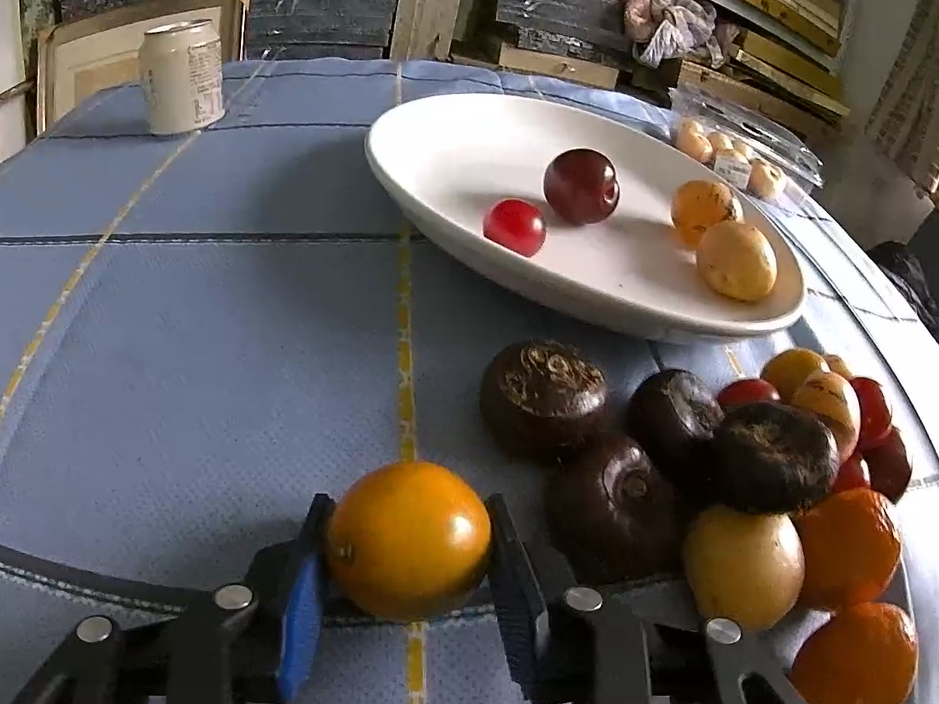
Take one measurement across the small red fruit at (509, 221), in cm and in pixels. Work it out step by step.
Physical size ≈ 2.6 cm
Edges: (489, 211), (545, 239)
Size in pixels = √((545 − 489)² + (239 − 211)²) = 63 px
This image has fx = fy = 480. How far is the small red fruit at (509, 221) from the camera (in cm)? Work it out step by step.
Depth = focal length × physical size ÷ size in pixels = 480 × 2.6 ÷ 63 = 19.8 cm
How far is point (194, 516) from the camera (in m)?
0.124
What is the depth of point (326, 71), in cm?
42.7
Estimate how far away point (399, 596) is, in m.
0.092
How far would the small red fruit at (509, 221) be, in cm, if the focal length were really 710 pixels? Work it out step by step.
Depth = focal length × physical size ÷ size in pixels = 710 × 2.6 ÷ 63 = 29.3 cm
